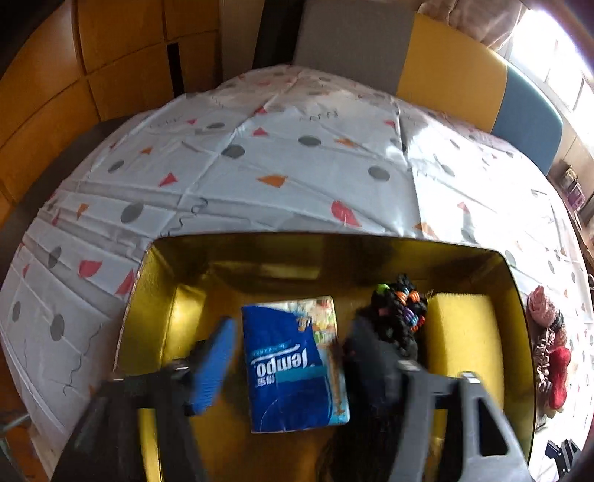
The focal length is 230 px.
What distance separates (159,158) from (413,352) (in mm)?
350

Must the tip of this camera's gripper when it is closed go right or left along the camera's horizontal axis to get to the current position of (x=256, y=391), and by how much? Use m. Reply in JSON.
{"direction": "left", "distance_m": 0.018}

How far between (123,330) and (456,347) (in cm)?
20.0

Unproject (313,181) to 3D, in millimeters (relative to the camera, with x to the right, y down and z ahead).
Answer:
(23, -82, 231)

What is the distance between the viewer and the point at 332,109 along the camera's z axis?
324mm

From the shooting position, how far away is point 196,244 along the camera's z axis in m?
0.136

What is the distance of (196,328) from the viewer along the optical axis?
148mm

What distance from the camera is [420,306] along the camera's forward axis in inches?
5.01

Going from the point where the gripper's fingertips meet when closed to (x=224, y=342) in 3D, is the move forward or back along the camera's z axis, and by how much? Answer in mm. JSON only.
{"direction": "back", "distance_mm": 36}

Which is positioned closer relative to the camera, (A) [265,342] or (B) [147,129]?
(A) [265,342]

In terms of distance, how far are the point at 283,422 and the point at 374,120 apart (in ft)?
1.389

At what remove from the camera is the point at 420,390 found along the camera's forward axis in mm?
55

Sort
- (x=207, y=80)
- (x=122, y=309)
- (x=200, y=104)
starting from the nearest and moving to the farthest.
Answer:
1. (x=122, y=309)
2. (x=200, y=104)
3. (x=207, y=80)

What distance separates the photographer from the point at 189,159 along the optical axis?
248mm

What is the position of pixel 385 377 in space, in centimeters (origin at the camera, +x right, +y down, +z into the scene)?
(3.2, 4.1, 6.6)

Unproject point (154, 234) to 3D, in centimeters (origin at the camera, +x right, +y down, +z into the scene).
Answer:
(-13.1, -2.4, 18.9)

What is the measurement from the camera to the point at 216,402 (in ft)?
0.403

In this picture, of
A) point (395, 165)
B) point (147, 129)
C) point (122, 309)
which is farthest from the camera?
point (147, 129)

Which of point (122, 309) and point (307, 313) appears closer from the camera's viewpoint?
point (307, 313)

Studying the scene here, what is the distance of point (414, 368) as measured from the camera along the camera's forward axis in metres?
0.067

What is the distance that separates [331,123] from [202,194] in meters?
0.226

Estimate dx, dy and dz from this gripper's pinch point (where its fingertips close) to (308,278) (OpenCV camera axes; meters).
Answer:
(0.013, -0.021, 0.037)

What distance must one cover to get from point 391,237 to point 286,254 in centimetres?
6.8

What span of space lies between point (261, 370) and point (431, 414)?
0.084m

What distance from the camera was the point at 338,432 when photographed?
0.380 ft

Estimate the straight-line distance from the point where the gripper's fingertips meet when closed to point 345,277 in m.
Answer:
0.059

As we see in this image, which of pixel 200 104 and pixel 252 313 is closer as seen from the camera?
pixel 252 313
